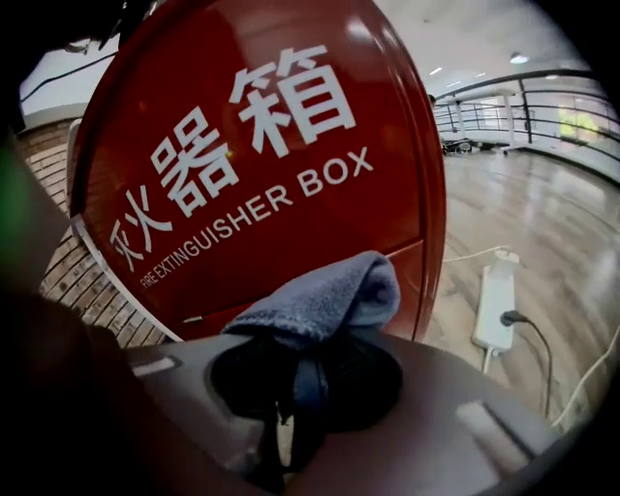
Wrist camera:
The depth of the surface at (216,347) is 4.5 cm.
